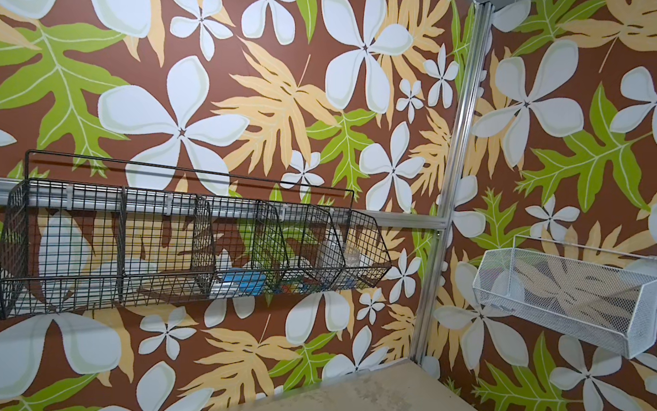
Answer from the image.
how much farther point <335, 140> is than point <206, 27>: 7.4 inches
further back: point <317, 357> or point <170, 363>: point <317, 357>
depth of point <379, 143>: 30.2 inches
